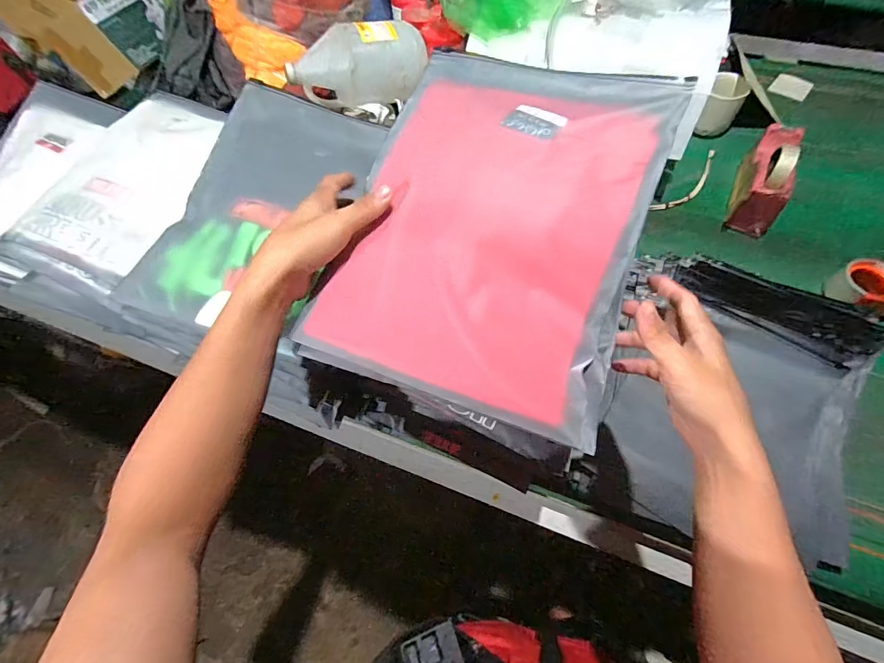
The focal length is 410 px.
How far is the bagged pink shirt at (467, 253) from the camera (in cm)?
35.7
